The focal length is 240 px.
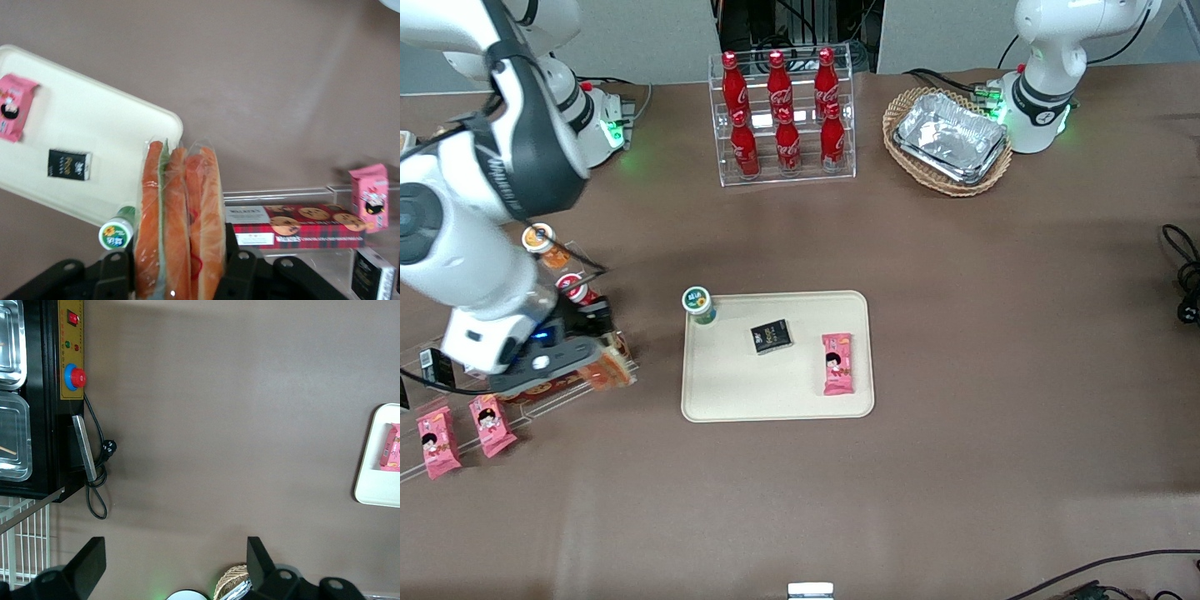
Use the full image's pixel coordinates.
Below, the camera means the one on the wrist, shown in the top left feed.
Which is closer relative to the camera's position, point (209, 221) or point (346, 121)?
point (209, 221)

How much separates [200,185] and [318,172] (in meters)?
0.398

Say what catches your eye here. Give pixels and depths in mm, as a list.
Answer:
- sandwich [178,218]: 124 mm

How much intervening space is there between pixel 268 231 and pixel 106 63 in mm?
414

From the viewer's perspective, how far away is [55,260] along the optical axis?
50.2 cm

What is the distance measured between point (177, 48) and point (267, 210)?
0.340 meters

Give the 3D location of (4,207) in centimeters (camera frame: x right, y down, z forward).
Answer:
(-40.6, 11.8, 49.0)

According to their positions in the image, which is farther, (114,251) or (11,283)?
(11,283)

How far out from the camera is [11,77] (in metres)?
0.441

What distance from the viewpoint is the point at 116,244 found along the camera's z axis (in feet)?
1.335

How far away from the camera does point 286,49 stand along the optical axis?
445 millimetres

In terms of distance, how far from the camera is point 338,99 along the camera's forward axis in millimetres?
455

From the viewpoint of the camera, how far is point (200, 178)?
15.4cm

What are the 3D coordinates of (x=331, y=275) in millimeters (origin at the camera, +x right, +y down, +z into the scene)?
(256, 250, 477)

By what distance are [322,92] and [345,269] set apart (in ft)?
1.174

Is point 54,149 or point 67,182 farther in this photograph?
point 67,182

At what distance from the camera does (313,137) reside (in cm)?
46.5

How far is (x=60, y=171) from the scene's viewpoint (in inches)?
17.64
